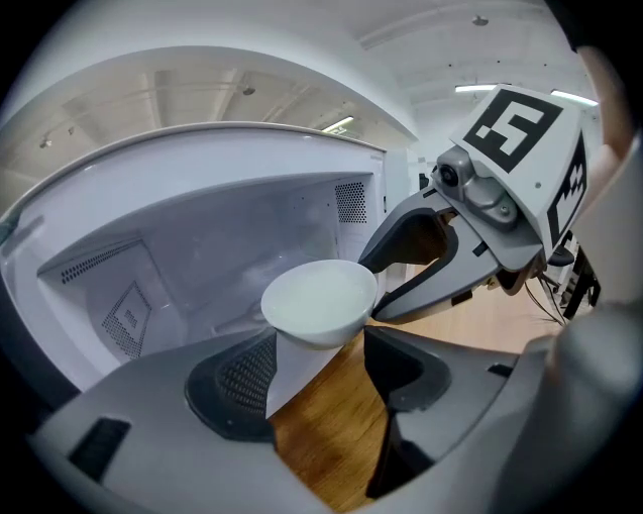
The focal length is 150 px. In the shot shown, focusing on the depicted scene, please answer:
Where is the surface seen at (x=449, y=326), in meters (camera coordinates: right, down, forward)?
(0.199, 0.109, 0.184)

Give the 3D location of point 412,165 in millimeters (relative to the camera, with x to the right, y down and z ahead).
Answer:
(136, -138, 188)

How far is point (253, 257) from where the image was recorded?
362 millimetres

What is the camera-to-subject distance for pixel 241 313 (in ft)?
0.75

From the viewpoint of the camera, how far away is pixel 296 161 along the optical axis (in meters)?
0.10

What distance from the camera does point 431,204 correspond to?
111 millimetres

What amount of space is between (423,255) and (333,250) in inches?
5.91

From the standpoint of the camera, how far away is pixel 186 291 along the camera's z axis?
248 millimetres

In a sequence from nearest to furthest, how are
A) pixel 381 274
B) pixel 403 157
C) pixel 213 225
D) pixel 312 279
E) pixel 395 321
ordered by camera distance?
pixel 395 321
pixel 312 279
pixel 403 157
pixel 381 274
pixel 213 225

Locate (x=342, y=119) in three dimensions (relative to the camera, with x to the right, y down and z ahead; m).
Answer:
(0.559, -3.634, 3.194)

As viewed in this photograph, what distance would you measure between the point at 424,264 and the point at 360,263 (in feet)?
0.25

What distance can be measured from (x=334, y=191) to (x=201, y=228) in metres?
0.27

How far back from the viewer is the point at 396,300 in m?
0.10

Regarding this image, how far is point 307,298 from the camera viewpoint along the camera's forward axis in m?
0.11

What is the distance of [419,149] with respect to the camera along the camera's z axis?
327.4cm

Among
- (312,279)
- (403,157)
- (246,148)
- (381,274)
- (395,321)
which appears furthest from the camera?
(381,274)

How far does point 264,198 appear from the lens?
33.7 centimetres

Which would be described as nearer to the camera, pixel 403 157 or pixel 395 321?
pixel 395 321

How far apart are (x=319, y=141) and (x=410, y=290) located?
0.434 ft

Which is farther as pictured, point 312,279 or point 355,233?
point 355,233

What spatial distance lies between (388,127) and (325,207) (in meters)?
5.27

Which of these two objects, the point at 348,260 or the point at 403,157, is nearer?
the point at 403,157

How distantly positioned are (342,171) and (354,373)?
23.4 cm
